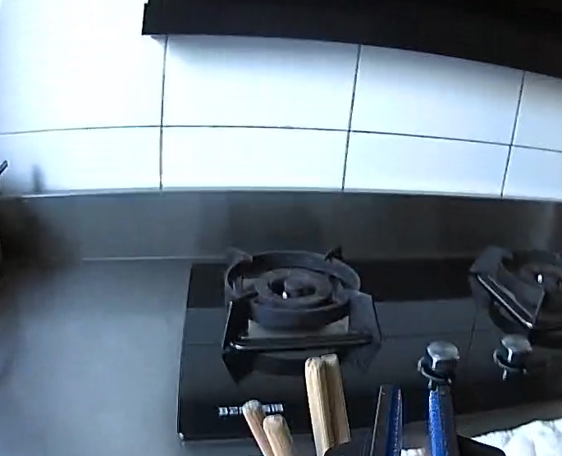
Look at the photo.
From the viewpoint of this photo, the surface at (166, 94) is 0.841 m away.
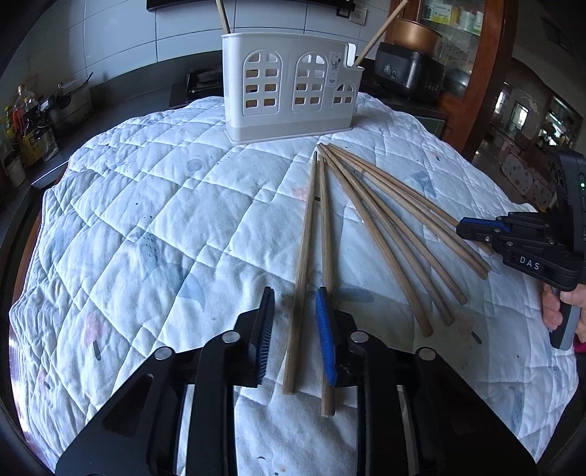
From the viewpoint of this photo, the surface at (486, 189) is 0.278 m away.
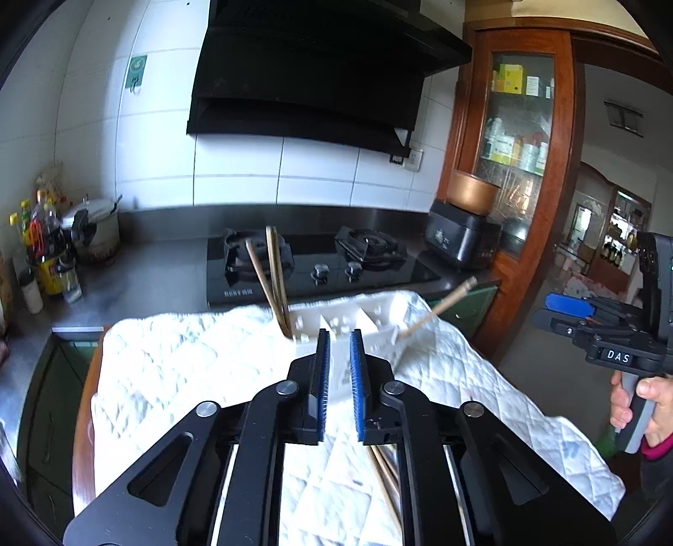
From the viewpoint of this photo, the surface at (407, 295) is 0.680 m away.
